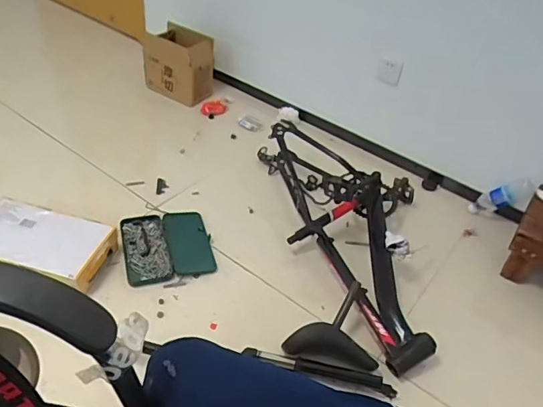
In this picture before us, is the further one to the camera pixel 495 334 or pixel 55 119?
pixel 55 119

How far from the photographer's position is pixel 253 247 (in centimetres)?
138.5

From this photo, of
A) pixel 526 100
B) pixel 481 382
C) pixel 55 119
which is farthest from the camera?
pixel 55 119

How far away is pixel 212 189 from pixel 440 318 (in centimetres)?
79.0

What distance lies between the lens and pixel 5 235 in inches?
46.96

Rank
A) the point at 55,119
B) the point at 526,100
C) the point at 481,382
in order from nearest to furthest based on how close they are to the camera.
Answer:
the point at 481,382 < the point at 526,100 < the point at 55,119

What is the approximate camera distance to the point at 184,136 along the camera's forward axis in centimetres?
182.3

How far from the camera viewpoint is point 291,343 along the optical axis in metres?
1.087

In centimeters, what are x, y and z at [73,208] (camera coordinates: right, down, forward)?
(-63.5, 1.6, 149.9)

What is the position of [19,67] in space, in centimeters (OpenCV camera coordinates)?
(-102.9, -55.6, 190.7)

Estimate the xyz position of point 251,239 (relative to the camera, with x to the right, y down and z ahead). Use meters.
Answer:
(-0.062, 0.110, 1.408)

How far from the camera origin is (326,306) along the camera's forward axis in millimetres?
1288

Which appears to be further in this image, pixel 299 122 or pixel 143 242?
pixel 299 122

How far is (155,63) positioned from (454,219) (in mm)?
1241

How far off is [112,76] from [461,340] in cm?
159.5

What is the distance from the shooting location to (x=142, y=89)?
74.10 inches

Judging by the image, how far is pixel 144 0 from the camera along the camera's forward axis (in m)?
2.190

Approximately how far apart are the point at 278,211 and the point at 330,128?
20.04 inches

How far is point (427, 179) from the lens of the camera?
174.7 centimetres

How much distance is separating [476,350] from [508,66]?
0.714m

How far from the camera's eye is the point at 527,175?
158.8 cm

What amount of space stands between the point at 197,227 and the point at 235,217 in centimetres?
12.8
